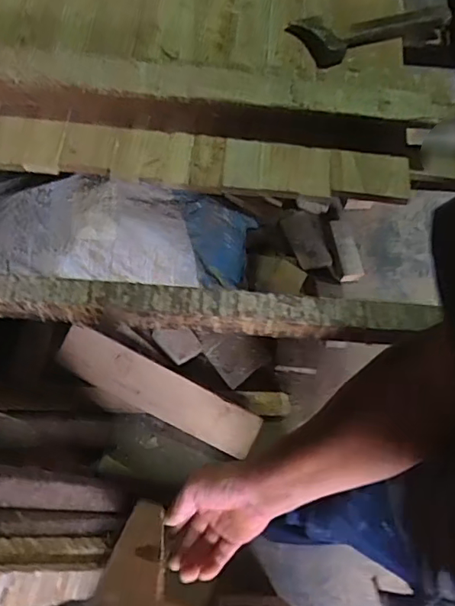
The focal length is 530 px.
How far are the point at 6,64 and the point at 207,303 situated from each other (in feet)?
1.659

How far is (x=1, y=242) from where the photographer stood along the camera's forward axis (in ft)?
4.071

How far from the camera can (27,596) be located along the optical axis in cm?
87.5

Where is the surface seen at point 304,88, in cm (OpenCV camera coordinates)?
(12.2, -34.1, 84.3)

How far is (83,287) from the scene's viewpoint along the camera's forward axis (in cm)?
83.8

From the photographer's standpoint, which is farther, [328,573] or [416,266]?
[416,266]

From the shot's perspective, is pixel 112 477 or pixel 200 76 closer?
pixel 200 76

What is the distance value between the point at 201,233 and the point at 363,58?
0.536 m

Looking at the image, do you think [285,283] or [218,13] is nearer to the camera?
[218,13]

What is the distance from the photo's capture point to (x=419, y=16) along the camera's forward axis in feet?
3.079

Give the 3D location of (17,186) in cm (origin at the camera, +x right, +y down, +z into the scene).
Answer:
(-50.6, -28.1, 125.0)

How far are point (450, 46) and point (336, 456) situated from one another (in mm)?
898

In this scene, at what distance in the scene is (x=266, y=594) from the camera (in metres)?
1.250

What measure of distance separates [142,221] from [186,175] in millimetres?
413

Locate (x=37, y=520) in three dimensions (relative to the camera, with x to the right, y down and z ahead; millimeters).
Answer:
(-360, 413, 991)

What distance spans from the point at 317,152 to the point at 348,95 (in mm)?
98

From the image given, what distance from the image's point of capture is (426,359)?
441 mm

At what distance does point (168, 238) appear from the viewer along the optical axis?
1.278m

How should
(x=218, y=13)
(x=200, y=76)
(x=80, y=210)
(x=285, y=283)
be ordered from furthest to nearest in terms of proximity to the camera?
(x=285, y=283) > (x=80, y=210) > (x=218, y=13) > (x=200, y=76)

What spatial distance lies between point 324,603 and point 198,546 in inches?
33.51

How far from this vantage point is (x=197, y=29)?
1.044 metres

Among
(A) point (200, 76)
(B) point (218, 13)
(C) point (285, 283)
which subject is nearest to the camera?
(A) point (200, 76)

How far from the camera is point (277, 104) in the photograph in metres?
0.840
